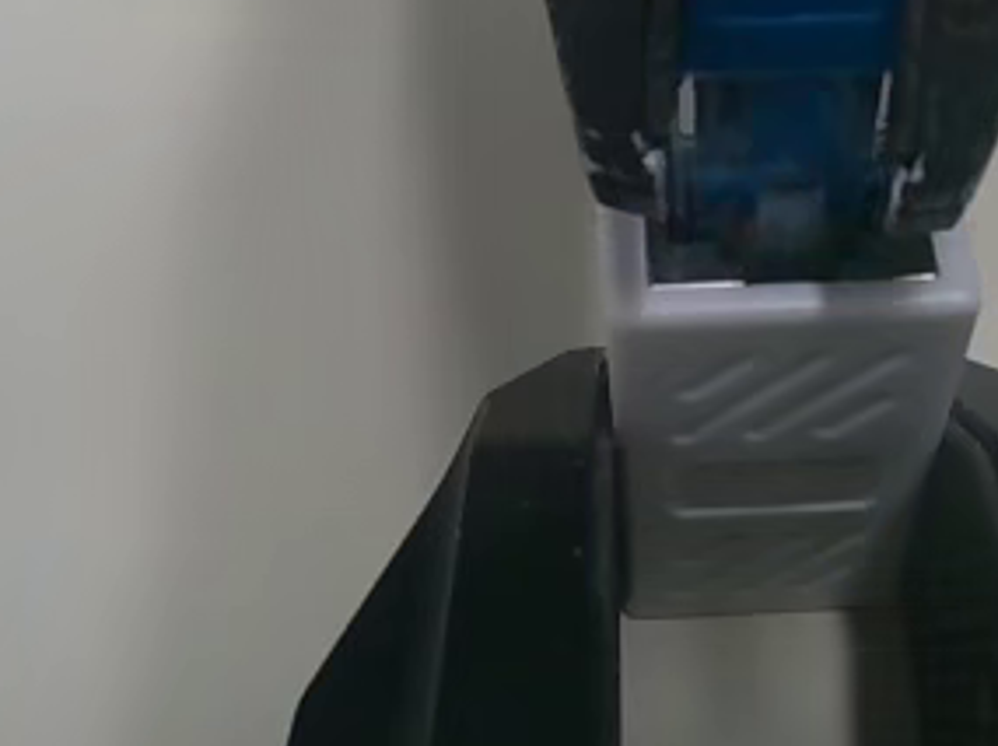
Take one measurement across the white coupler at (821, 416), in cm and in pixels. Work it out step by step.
Actual size ≈ 1.9 cm
Edges: (614, 416), (947, 416)
Apparent size = 947 - 614 = 333 px
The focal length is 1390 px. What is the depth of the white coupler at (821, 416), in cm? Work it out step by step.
Distance from the camera = focal length × actual size / apparent size = 1390 × 1.9 / 333 = 7.9 cm
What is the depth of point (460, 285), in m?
0.111
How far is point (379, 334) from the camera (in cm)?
10.8
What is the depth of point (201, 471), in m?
0.100
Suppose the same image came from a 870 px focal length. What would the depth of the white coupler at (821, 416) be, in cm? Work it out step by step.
Distance from the camera = focal length × actual size / apparent size = 870 × 1.9 / 333 = 5.0 cm
